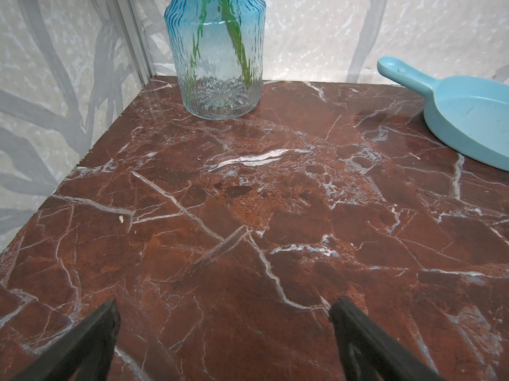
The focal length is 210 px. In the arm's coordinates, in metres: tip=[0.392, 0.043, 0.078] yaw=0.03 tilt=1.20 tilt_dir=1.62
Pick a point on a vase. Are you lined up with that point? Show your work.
Vase: pixel (215, 29)
Where the gripper would land if lowered straight down: (231, 339)
Gap right in the picture ≈ -0.009 m
Gap up in the picture ≈ 0.266 m
Picture right, in the arm's axes = (cos(yaw), sin(yaw)) = (cos(0.03), sin(0.03)) = (1.000, 0.030)
Picture up, in the arm's axes = (-sin(yaw), cos(yaw)) = (-0.030, 1.000)
Move = gap right × picture right + gap up × picture up = -0.009 × (1.000, 0.030) + 0.266 × (-0.030, 1.000) = (-0.017, 0.266) m
Goal = tip + move = (0.392, 0.043) + (-0.017, 0.266) = (0.375, 0.309) m
Distance to move = √((-0.017)² + 0.266²) = 0.267 m
Lined up (within 0.02 m)? 0.267 ≥ 0.02, so no
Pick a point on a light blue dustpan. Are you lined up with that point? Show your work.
Light blue dustpan: pixel (478, 113)
Where the gripper would land if lowered straight down: (231, 339)
Gap right in the picture ≈ 0.317 m
Gap up in the picture ≈ 0.219 m
Picture right, in the arm's axes = (cos(yaw), sin(yaw)) = (cos(0.03), sin(0.03)) = (1.000, 0.030)
Picture up, in the arm's axes = (-sin(yaw), cos(yaw)) = (-0.030, 1.000)
Move = gap right × picture right + gap up × picture up = 0.317 × (1.000, 0.030) + 0.219 × (-0.030, 1.000) = (0.310, 0.229) m
Goal = tip + move = (0.392, 0.043) + (0.310, 0.229) = (0.702, 0.272) m
Distance to move = √(0.310² + 0.229²) = 0.385 m
Lined up (within 0.02 m)? 0.385 ≥ 0.02, so no
